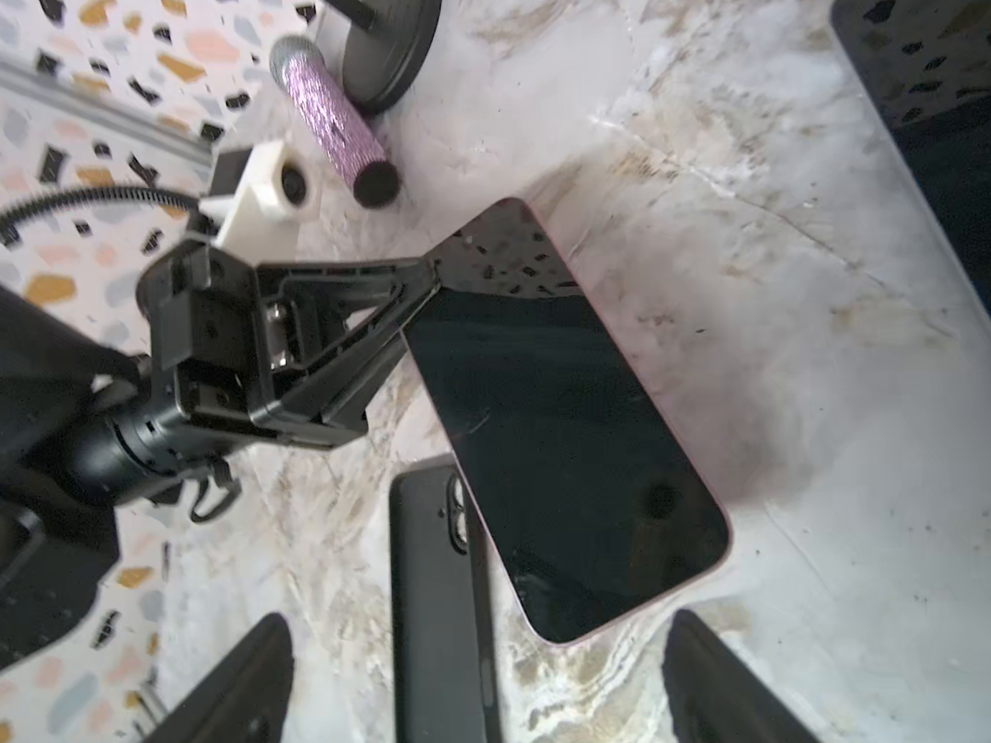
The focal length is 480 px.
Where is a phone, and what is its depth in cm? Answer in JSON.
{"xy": [569, 442], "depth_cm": 15.1}
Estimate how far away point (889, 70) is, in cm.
15.0
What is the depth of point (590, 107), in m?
0.240
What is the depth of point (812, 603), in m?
0.152
